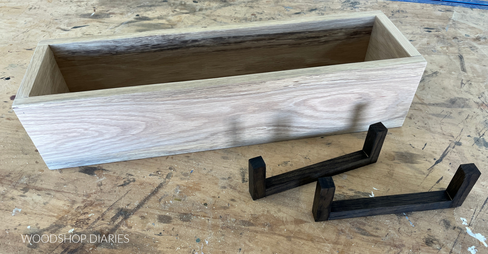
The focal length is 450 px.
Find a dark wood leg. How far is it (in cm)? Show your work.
Pixel: (398, 200)
Edges: (312, 212), (473, 185)
Size in pixels = √((473 - 312)² + (212 - 185)²) = 163 px
Physical size ≈ 17.3 cm
Depth = focal length · physical size / size in pixels = 450 · 17.3 / 163 = 47.8 cm
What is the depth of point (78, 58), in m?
0.588
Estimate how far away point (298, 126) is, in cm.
55.1
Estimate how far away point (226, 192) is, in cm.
50.9
